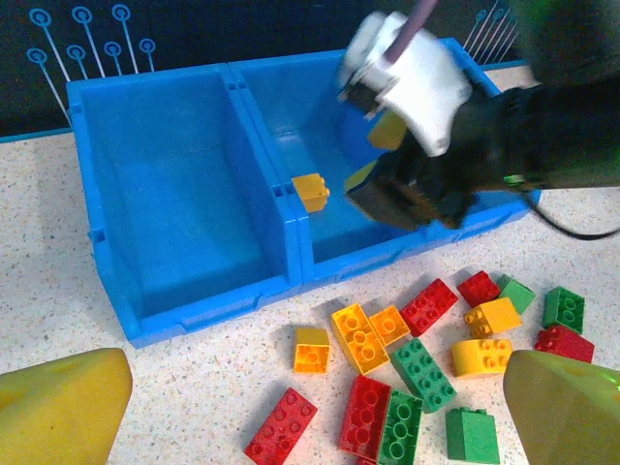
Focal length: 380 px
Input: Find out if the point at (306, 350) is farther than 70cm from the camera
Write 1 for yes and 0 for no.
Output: 0
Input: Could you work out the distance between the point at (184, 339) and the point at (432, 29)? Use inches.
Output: Approx. 22.0in.
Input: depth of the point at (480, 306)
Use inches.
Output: Approx. 15.4in.
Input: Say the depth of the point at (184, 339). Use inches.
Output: Approx. 14.1in.
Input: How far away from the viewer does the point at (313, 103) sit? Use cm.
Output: Approx. 47.3cm.
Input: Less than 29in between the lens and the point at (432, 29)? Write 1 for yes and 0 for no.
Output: 1
